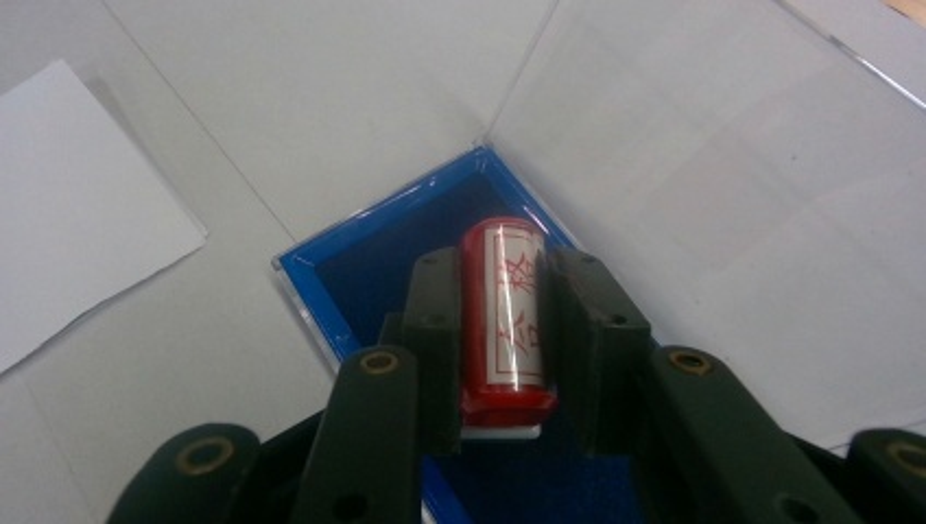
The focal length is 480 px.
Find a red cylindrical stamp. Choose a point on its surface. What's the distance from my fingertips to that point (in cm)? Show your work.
Where the fingertips would meet: pixel (499, 289), depth ≈ 11.2 cm
Red cylindrical stamp: pixel (509, 400), depth ≈ 8.5 cm
Ahead = object depth - fingertip depth = 8.5 - 11.2 = -2.7 cm
Right of the fingertips ≈ 0.0 cm
Down from the fingertips ≈ 1.8 cm
Total distance = √(ahead² + right² + down²) = √((-2.7)² + 0.0² + 1.8²) = 3.2 cm
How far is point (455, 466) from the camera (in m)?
0.129
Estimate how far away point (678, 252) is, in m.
0.176
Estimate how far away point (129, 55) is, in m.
0.205
